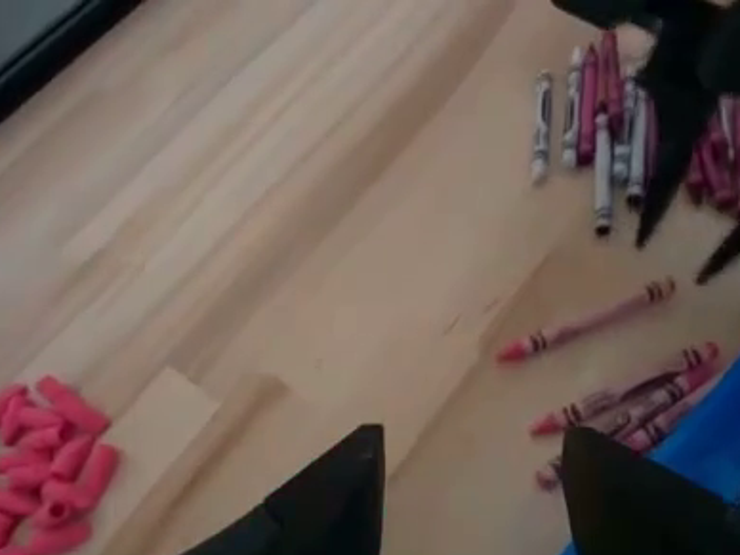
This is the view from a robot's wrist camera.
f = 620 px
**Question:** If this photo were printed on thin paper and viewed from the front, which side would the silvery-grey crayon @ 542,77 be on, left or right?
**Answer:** right

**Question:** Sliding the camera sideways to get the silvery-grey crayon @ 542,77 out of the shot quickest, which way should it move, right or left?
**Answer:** left

